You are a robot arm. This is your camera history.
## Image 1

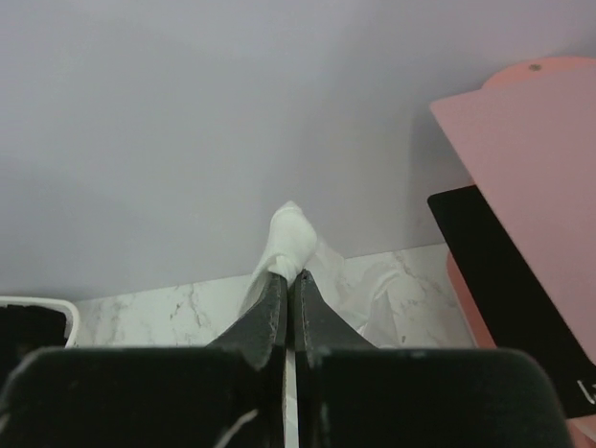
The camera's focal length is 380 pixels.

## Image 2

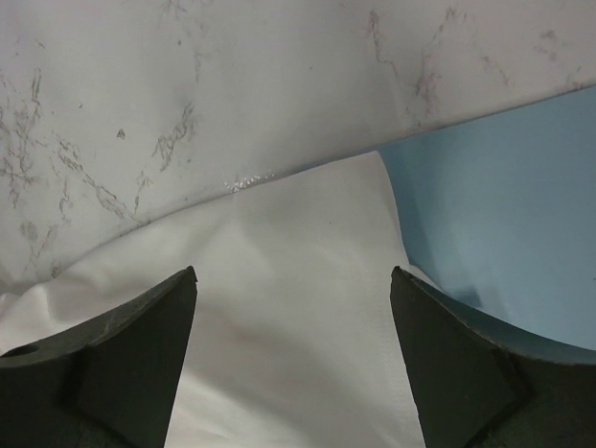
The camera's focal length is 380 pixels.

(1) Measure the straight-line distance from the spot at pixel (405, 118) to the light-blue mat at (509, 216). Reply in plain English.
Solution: Just about 65 mm.
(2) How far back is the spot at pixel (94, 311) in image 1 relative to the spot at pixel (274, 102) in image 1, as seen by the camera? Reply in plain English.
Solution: by 326 mm
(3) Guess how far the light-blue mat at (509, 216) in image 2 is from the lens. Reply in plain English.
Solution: Roughly 170 mm.
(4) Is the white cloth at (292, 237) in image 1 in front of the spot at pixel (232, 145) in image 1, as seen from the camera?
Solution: Yes
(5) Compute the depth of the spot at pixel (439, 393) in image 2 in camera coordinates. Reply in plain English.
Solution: It's roughly 99 mm from the lens.
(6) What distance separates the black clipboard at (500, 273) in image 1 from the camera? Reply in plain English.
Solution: About 453 mm from the camera.
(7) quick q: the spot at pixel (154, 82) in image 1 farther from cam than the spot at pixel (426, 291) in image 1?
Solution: No
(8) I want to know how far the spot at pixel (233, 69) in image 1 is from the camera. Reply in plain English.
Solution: Looks like 425 mm.
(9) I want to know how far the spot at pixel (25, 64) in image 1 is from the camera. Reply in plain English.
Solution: Roughly 403 mm from the viewpoint.
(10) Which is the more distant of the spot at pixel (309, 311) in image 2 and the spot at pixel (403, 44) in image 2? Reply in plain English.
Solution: The spot at pixel (309, 311) in image 2 is the farther one.
